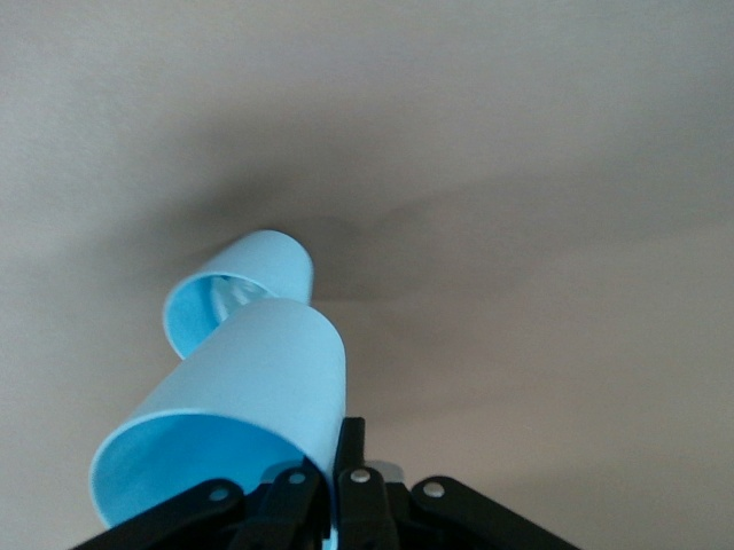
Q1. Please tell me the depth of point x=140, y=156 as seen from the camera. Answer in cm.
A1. Close to 27.6 cm.

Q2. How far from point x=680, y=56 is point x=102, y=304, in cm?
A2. I get 40.0 cm.

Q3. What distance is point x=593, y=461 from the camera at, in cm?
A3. It's about 37.0 cm away.

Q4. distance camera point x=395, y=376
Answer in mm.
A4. The depth is 347 mm.

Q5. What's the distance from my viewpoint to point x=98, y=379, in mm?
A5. Estimated at 364 mm.

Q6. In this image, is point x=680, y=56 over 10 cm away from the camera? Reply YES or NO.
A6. YES

